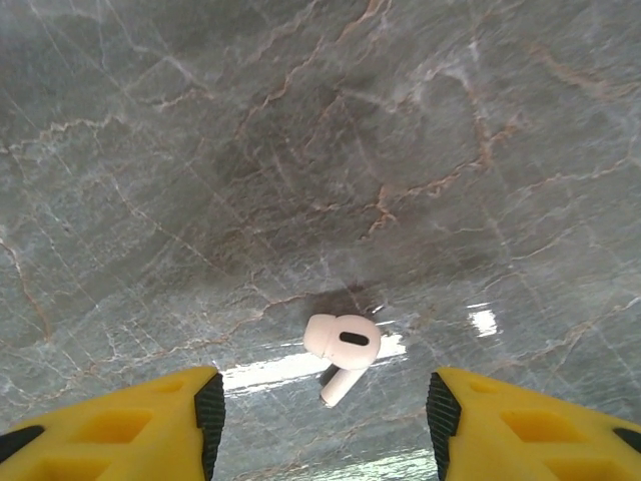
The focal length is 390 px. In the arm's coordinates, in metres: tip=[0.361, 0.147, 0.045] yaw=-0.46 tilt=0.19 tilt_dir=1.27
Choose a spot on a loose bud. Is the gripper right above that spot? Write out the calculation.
Loose bud: at (343, 346)
Spot straight below the gripper: (327, 350)
Error right in the picture ≈ 0.004 m
Error up in the picture ≈ 0.002 m
Picture right, in the arm's axes = (cos(yaw), sin(yaw)) = (cos(-0.46), sin(-0.46)) = (0.896, -0.444)
Picture up, in the arm's axes = (-sin(yaw), cos(yaw)) = (0.444, 0.896)
Move = error right × picture right + error up × picture up = 0.004 × (0.896, -0.444) + 0.002 × (0.444, 0.896) = (0.004, 0.000) m
Target = tip + move = (0.361, 0.147) + (0.004, 0.000) = (0.365, 0.147) m
Length of the move = √(0.004² + 0.000²) = 0.004 m
Lined up (within 0.02 m)? 0.004 < 0.02, so yes
